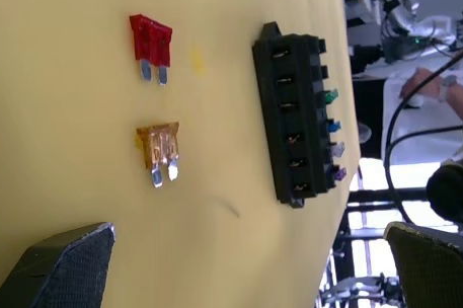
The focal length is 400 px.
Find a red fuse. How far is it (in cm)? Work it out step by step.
Pixel: (153, 37)
Opposite edges: (150, 19), (150, 79)
Apparent size = 79 - 19 = 60 px
Real size ~ 1.8 cm
Distance from the camera = focal length * real size / apparent size = 400 * 1.8 / 60 = 12.0 cm
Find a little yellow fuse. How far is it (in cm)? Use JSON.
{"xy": [159, 142], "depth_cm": 12.6}
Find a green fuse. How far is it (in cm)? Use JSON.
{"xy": [330, 94], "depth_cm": 23.3}
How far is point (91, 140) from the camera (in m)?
0.103
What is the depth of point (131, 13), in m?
0.122
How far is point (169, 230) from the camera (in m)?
0.129
